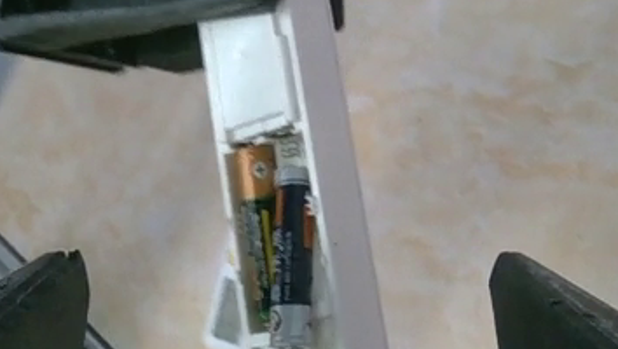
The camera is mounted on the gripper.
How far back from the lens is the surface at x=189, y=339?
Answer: ~51.1cm
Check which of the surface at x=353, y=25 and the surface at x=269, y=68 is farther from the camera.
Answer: the surface at x=353, y=25
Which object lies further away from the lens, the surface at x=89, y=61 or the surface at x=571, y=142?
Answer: the surface at x=571, y=142
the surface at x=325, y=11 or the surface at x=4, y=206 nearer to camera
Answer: the surface at x=325, y=11
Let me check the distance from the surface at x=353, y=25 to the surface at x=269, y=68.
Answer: ~32.7cm
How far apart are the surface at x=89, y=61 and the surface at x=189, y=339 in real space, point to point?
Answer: ~30.8cm
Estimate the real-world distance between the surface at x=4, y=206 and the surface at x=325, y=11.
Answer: ~53.5cm
